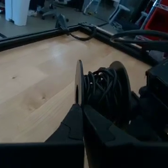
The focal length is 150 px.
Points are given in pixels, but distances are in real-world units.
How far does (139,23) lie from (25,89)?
10.434ft

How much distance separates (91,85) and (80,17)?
438.9 centimetres

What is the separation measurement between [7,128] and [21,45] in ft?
0.815

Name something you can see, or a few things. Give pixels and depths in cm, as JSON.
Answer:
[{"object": "small round black spool", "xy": [103, 88], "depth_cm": 12.8}]

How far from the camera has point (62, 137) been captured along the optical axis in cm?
6.0

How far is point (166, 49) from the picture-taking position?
20.1cm

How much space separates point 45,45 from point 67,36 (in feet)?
0.456

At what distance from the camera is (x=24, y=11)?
2489 millimetres

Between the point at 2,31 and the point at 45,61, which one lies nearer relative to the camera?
the point at 45,61

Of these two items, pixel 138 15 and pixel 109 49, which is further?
pixel 138 15

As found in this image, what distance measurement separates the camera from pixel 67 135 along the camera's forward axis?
63 millimetres

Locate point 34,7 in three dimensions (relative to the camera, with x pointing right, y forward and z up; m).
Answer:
(-1.025, 3.023, 1.572)

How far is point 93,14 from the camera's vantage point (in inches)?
188.94

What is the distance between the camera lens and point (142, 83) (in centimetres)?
42.5

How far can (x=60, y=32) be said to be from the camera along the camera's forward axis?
0.508 metres

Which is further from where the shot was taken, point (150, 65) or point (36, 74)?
point (150, 65)

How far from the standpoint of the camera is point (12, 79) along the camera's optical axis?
267 millimetres

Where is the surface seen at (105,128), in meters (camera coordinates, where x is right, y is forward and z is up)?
(0.010, 0.070, -0.021)
